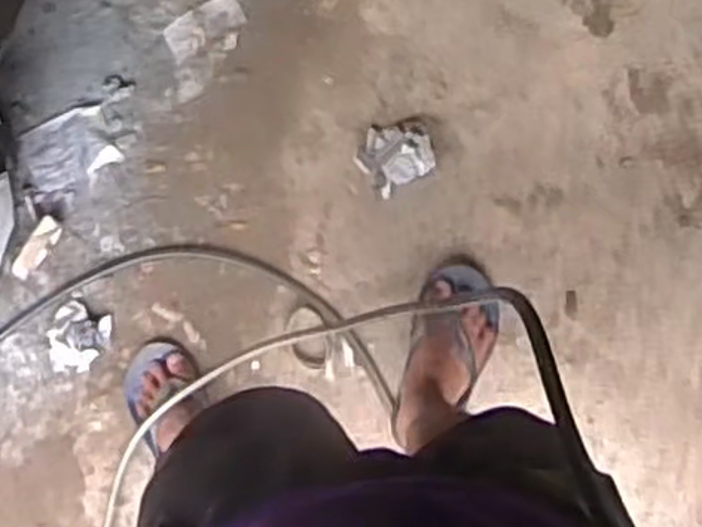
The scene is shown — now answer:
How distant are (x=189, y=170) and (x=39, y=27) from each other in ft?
1.09

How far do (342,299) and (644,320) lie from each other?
45.2 centimetres

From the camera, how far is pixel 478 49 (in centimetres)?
148.9

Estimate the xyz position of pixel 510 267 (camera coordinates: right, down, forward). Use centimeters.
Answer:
(23.8, 0.4, 151.9)

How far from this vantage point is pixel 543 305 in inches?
60.03

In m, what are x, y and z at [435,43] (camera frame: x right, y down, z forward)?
(0.125, -0.333, 1.499)

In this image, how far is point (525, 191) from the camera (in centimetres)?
151.0

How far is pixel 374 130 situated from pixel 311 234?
188mm

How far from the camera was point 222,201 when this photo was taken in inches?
61.93

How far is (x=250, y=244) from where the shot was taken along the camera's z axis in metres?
1.56

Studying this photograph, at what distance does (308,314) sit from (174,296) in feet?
0.73

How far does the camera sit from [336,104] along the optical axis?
1.54 m

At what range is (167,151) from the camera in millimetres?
1576

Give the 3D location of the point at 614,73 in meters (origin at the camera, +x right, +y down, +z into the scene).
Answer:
(0.383, -0.279, 1.473)

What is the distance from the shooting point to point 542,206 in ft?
4.96

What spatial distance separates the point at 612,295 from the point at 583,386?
0.469ft

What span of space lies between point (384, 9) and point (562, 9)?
26.2 cm

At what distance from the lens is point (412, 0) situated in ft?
4.89
